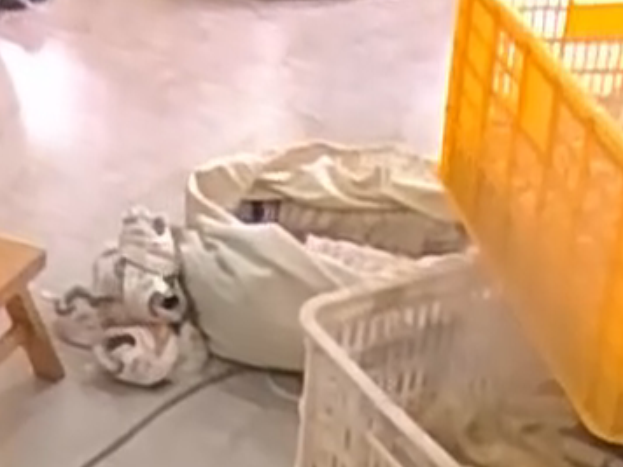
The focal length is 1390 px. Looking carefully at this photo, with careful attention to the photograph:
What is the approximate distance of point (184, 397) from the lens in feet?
6.345

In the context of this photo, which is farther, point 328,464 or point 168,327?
point 168,327

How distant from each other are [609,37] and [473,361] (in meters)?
0.475

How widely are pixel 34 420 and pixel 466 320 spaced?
0.607 meters

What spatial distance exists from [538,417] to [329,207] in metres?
0.660

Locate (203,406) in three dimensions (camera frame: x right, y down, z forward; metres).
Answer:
(-0.148, 0.239, 1.913)

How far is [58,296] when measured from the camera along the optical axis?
79.46 inches

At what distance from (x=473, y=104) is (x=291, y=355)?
0.461 m

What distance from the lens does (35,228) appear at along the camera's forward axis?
233.4 cm

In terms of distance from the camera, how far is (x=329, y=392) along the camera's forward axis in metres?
1.576

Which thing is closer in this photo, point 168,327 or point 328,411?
point 328,411

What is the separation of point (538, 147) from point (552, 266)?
148mm

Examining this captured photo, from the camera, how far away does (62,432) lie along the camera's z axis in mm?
1802

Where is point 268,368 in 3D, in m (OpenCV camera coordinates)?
(-0.061, 0.191, 1.966)

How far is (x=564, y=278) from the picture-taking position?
5.193 feet

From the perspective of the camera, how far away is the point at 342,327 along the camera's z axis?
1.603 m

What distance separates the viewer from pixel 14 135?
8.732 feet

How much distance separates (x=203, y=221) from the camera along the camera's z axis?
202.4 cm

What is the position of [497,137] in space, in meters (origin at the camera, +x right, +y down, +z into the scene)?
(0.226, -0.116, 1.686)

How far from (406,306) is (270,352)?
1.046 feet
